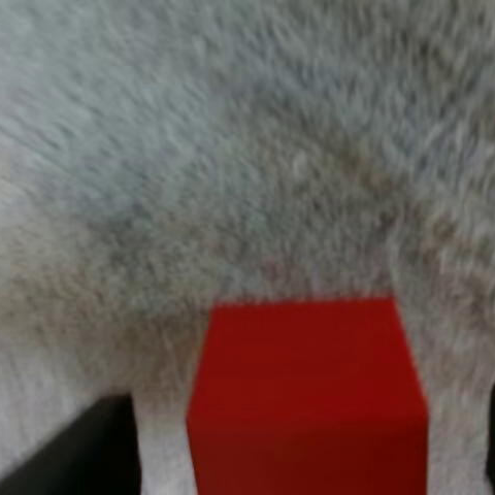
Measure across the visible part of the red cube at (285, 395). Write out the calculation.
Real span: about 3.7 cm
Opposite edges: (192, 395), (423, 395)
Span in the image = 423 - 192 = 231 px
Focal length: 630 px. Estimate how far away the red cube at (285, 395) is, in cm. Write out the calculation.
Depth = focal length * real span / span in the image = 630 * 3.7 / 231 = 10.1 cm
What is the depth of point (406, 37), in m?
0.11
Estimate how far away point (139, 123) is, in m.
0.12
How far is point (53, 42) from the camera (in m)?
0.11
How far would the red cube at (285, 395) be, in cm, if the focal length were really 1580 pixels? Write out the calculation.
Depth = focal length * real span / span in the image = 1580 * 3.7 / 231 = 25.3 cm
